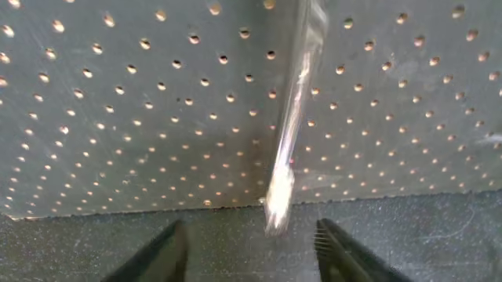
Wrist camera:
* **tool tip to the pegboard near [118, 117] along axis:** 82 mm
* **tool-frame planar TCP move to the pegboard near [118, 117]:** Left: 90 mm, up: 14 mm
